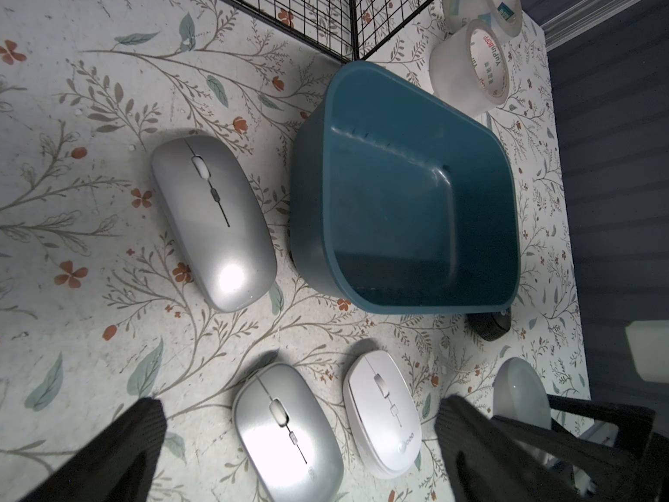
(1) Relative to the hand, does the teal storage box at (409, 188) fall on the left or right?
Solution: right
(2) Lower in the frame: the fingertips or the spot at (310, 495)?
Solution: the spot at (310, 495)
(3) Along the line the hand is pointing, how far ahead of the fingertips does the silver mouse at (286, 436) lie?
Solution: 5.4 centimeters
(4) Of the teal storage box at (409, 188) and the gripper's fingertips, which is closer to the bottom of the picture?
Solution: the gripper's fingertips
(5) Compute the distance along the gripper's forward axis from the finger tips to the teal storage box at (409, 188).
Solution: 23.8 centimeters
